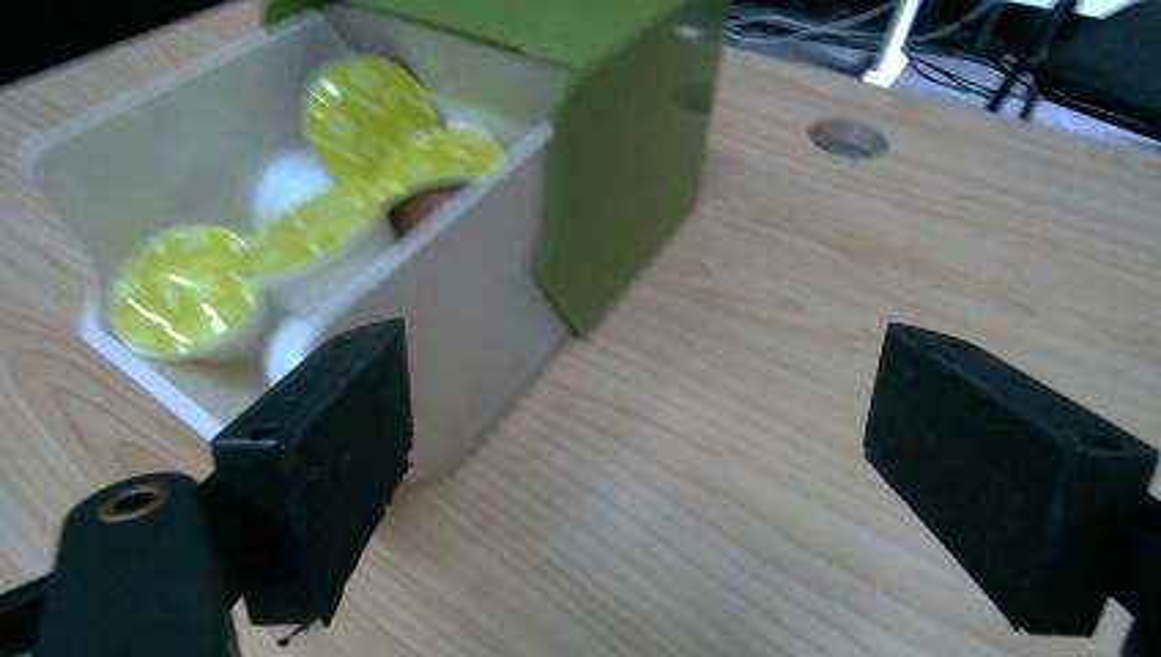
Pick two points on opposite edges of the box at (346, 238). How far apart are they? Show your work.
True size ≈ 23.8 cm
Edges: (75, 238), (664, 238)
Apparent size = 664 - 75 = 589 px
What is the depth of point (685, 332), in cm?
27.8
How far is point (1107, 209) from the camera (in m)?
0.338
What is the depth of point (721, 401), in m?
0.254
